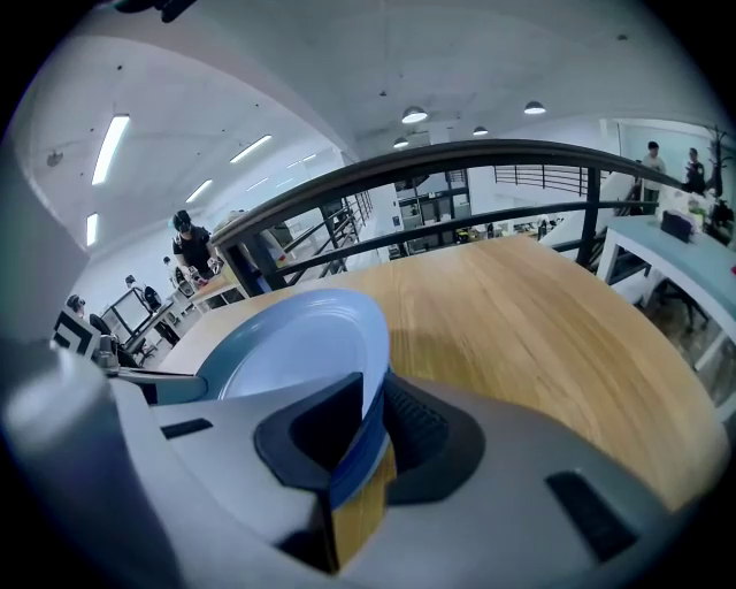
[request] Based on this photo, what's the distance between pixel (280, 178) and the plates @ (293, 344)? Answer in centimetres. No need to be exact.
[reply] 550 centimetres
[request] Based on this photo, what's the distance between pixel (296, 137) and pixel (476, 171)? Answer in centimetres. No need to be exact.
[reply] 619 centimetres
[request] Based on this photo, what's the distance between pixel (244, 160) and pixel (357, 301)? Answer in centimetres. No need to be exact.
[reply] 582 centimetres
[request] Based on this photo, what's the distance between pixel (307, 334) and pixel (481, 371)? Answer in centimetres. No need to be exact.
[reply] 20 centimetres
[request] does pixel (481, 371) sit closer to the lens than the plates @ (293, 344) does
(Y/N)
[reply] Y
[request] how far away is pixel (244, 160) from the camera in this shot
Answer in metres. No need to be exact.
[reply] 3.34 metres
